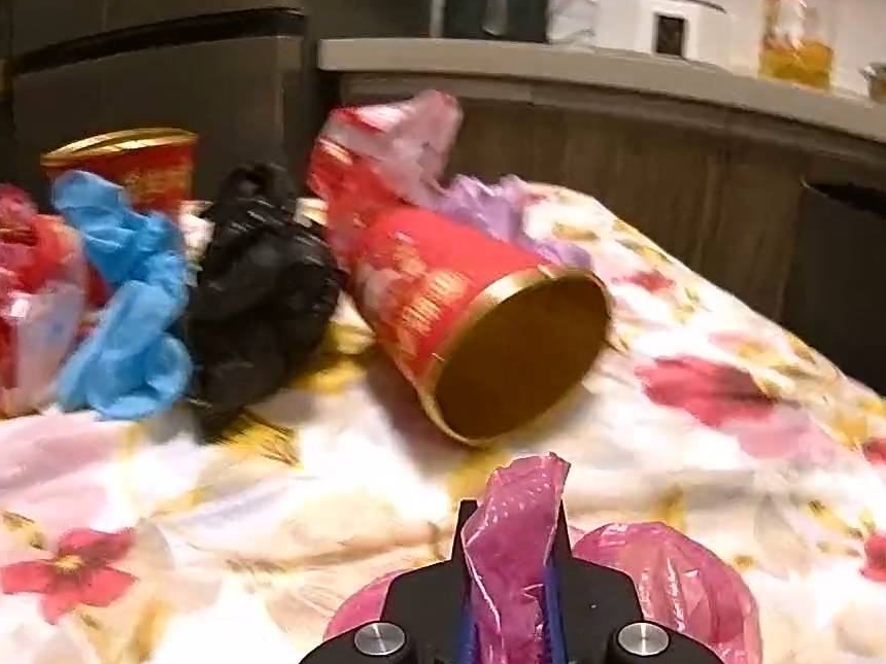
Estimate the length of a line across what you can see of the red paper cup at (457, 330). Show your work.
Physical size ≈ 9.0 cm
Edge pixels: (353, 291), (582, 378)
Size in the image = √((582 − 353)² + (378 − 291)²) = 245 px
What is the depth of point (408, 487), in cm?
18.8
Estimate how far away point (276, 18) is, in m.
0.750
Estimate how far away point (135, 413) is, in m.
0.187
